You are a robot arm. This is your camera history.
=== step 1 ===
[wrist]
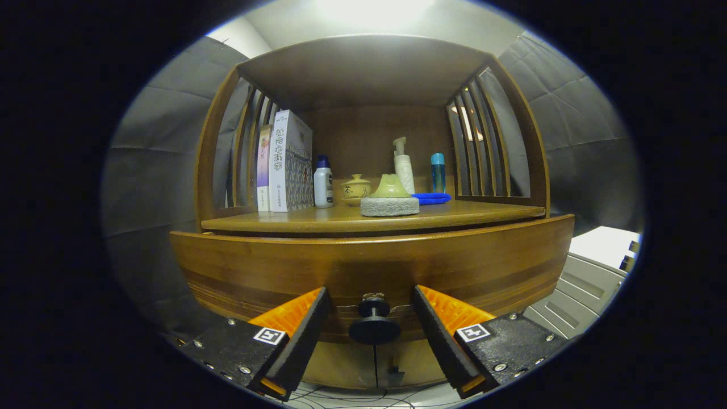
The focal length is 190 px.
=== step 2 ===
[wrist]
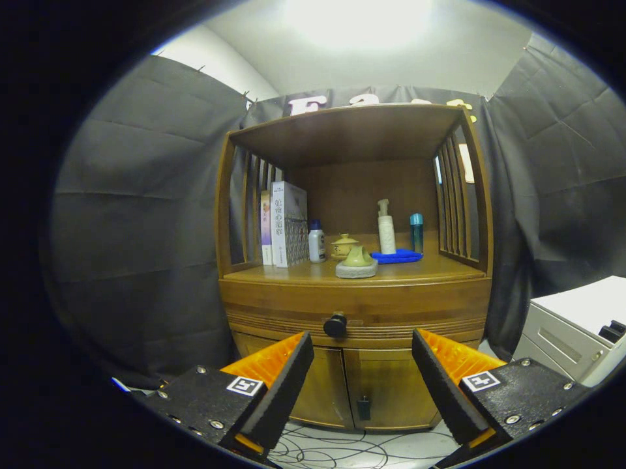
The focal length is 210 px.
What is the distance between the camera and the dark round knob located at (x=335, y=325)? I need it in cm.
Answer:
~33.3 centimeters
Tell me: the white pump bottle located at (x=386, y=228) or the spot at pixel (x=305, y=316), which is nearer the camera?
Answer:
the spot at pixel (x=305, y=316)
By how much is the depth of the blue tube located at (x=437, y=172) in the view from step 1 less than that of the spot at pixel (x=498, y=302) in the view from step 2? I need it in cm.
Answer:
22.3 centimeters
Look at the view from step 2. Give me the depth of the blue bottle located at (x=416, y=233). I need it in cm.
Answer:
~64.1 centimeters
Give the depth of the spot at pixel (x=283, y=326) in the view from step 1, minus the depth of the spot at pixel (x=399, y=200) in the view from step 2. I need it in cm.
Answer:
-66.3 centimeters
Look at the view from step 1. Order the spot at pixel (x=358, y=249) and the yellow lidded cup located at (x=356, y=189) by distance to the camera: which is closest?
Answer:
the spot at pixel (x=358, y=249)
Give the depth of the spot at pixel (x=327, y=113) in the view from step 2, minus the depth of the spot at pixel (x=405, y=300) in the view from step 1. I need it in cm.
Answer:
27.5 centimeters
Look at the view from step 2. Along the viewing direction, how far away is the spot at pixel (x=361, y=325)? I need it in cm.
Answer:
~35.4 centimeters
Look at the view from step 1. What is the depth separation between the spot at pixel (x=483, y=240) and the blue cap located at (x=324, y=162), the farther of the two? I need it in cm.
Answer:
~33.1 centimeters
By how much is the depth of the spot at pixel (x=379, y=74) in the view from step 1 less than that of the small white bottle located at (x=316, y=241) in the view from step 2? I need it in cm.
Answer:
34.9 centimeters
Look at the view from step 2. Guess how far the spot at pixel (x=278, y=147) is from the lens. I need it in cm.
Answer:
~59.4 centimeters
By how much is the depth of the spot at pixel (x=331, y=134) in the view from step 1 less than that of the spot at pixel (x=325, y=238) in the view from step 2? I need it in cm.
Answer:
25.6 centimeters
